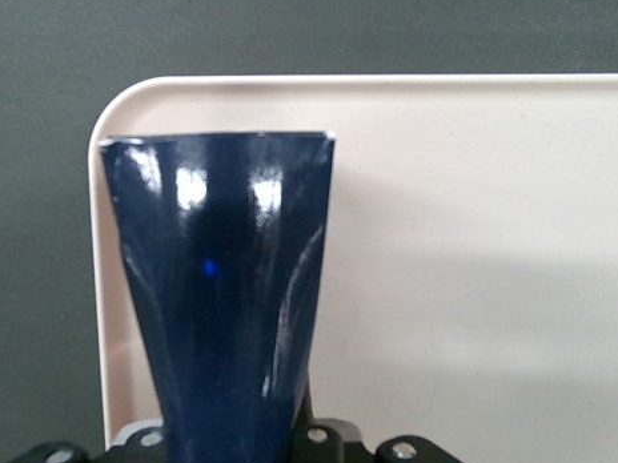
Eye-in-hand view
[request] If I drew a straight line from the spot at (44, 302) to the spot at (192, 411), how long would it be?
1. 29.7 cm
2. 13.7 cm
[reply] 2.
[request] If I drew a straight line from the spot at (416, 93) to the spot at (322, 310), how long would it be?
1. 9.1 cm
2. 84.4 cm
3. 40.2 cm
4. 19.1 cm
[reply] 1.
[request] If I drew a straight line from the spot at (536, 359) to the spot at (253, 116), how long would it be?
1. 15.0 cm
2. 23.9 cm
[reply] 1.
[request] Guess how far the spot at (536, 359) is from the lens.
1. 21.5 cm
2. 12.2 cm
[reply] 1.
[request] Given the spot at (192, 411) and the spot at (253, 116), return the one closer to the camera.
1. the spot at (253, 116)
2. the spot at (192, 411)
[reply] 2.
